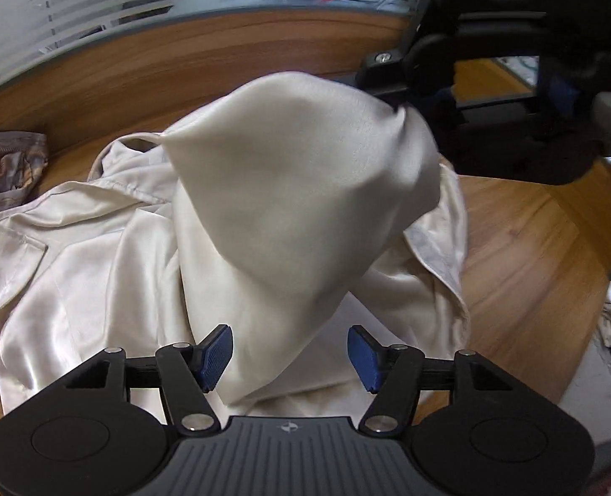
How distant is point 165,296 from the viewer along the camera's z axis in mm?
204

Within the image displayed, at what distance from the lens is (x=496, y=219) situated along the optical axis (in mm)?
361

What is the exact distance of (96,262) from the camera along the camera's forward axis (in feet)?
0.703

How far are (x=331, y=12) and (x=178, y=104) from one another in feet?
0.943

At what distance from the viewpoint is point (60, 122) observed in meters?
0.299

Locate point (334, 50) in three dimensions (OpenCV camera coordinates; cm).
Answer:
(5.5, -34.6, 46.9)

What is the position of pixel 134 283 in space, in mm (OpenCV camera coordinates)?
(-128, 26, 208)

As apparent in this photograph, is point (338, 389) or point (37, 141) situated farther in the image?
point (37, 141)

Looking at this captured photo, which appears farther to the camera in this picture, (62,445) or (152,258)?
(152,258)

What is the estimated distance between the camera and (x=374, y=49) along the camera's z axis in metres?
0.506

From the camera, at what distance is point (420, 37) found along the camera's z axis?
8.1 cm

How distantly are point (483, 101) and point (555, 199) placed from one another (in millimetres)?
485

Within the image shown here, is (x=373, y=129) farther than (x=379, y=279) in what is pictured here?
No

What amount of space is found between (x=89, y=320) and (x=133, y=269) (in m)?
0.055

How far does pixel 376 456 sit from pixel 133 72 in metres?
0.454

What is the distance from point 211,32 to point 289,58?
0.467 feet

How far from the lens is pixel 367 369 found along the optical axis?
104 millimetres

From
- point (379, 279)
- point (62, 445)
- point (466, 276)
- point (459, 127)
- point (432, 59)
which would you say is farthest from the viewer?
point (466, 276)

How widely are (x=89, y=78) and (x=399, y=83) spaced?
0.396m

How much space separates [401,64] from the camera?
3.51 inches

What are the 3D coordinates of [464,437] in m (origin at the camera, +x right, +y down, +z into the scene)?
(0.033, 0.039, 0.049)

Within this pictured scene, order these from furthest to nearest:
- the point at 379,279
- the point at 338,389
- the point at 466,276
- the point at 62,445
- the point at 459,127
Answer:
the point at 466,276
the point at 379,279
the point at 338,389
the point at 459,127
the point at 62,445

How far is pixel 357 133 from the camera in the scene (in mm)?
91
